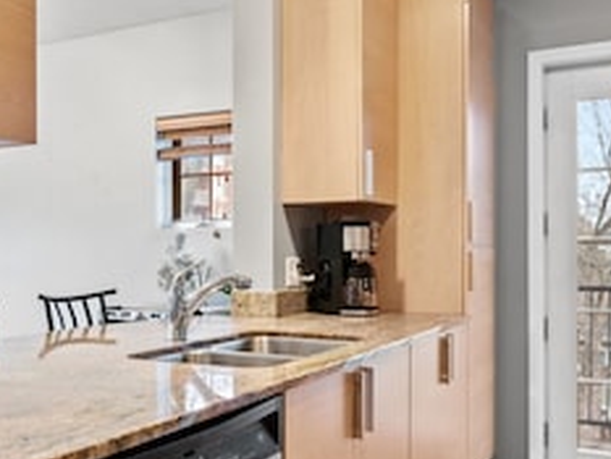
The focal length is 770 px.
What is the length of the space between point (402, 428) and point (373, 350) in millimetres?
411

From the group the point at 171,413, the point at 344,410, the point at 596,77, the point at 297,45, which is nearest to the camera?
the point at 171,413

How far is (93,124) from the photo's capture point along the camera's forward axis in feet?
16.8

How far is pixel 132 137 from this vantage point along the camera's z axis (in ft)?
16.3

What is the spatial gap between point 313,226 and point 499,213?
0.99m

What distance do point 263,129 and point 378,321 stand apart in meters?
0.84

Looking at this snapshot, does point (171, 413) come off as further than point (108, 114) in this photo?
No

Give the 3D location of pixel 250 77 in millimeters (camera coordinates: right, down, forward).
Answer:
(-226, -586, 2965)

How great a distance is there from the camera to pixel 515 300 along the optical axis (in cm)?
372

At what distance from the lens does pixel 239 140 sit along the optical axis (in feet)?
9.74

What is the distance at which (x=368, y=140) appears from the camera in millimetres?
2952

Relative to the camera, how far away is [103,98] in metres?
5.08

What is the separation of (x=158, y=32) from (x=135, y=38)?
180 mm

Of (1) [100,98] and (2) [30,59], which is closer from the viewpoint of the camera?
(2) [30,59]

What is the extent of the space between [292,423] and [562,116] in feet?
8.44

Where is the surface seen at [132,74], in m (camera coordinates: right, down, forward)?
(-1.16, -1.02, 4.98)

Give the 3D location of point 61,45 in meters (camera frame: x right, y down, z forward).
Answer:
(-1.73, -1.29, 5.24)

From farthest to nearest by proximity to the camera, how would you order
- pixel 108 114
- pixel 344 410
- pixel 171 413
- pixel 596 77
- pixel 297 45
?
pixel 108 114 → pixel 596 77 → pixel 297 45 → pixel 344 410 → pixel 171 413

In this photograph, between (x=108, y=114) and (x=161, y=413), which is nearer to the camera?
(x=161, y=413)

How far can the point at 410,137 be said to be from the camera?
3.28 meters

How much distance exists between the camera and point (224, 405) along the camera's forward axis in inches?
52.3

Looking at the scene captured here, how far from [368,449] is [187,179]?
3.15 meters

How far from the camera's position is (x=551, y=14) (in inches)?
145
